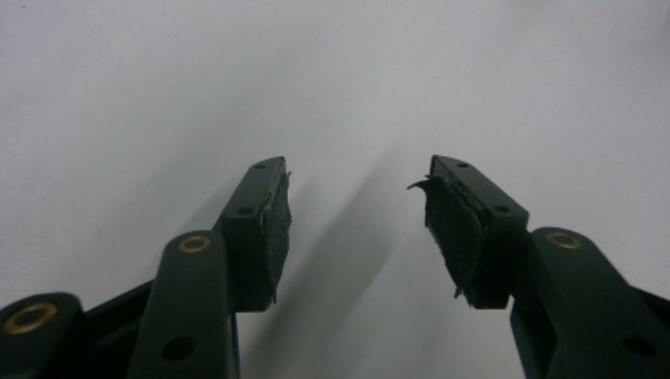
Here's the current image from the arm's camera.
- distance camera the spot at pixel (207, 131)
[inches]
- Around 4.7 inches.
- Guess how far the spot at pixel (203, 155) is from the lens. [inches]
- Around 4.6 inches.
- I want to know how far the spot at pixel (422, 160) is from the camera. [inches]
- Around 5.2 inches.
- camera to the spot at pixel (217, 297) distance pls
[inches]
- Around 2.3 inches.
